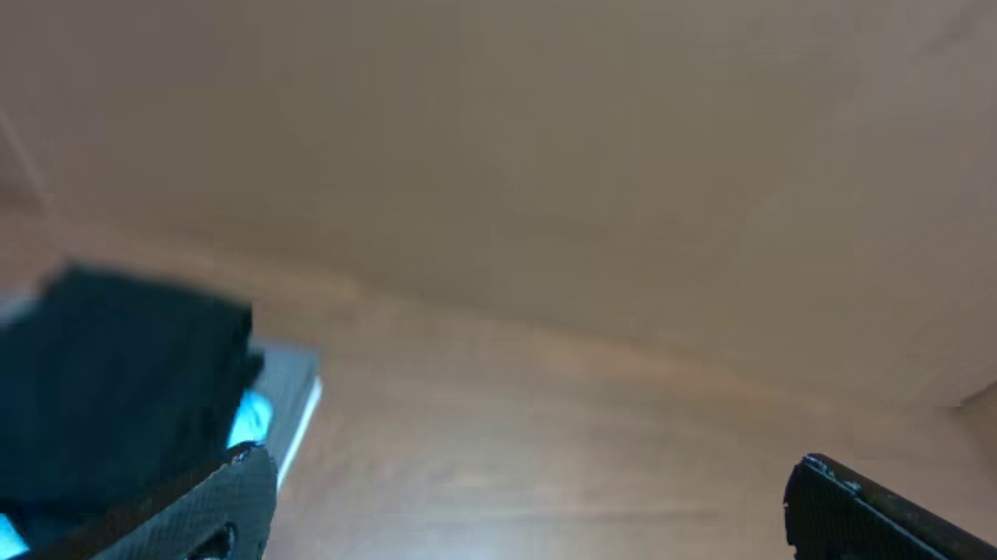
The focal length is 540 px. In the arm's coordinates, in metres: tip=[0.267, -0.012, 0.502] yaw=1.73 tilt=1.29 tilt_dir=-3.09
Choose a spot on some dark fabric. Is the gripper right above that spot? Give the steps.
Dark fabric: at (130, 369)
Spot straight below the gripper: below the image
Offset right in the image ≈ -0.207 m
Offset up in the image ≈ 0.207 m
Image right, in the arm's axes = (cos(yaw), sin(yaw)) = (cos(1.73), sin(1.73)) = (-0.159, 0.987)
Image up, in the arm's axes = (-sin(yaw), cos(yaw)) = (-0.987, -0.159)
Move = offset right × image right + offset up × image up = -0.207 × (-0.159, 0.987) + 0.207 × (-0.987, -0.159) = (-0.171, -0.237) m
Target = tip + move = (0.267, -0.012) + (-0.171, -0.237) = (0.096, -0.249) m
Length of the move = √((-0.171)² + (-0.237)²) = 0.292 m
Lined up (within 0.02 m)? 0.292 ≥ 0.02, so no
